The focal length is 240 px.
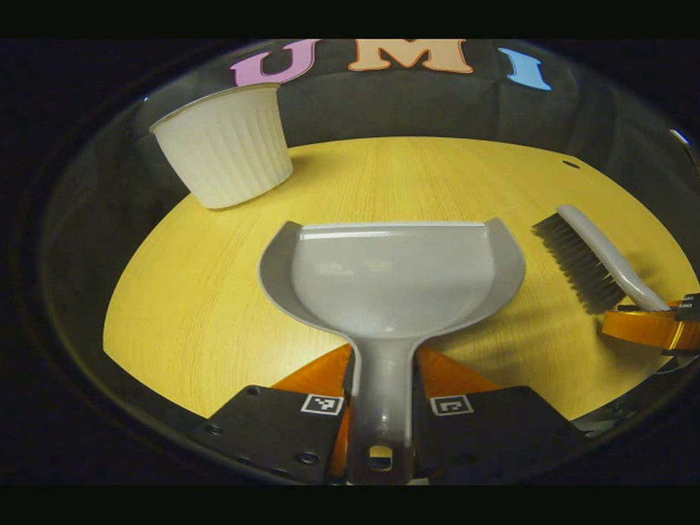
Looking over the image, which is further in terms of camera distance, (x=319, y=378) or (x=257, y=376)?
(x=257, y=376)

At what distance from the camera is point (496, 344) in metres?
0.116

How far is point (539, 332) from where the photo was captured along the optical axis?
113mm

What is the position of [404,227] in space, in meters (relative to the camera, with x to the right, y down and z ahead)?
(0.044, -0.032, 0.183)

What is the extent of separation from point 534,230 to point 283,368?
25.9 centimetres

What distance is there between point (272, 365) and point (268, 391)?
6.8cm

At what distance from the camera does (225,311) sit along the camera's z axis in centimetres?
17.6

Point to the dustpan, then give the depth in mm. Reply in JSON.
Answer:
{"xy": [392, 277], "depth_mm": 165}

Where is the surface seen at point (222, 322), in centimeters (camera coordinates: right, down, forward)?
(-10.9, 5.5, 16.8)

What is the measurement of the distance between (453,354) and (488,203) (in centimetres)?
19.2

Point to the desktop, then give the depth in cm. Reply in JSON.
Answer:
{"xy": [404, 174], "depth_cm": 28.4}

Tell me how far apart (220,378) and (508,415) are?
0.580 feet

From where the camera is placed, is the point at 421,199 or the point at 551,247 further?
the point at 421,199

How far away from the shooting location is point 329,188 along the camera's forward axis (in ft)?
0.933

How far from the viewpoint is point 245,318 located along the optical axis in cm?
16.8

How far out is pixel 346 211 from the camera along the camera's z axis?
0.241 m

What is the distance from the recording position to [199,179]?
243 mm

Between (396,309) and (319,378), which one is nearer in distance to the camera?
(319,378)

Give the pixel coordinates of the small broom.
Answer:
(590,259)

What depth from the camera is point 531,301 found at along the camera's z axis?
0.131m
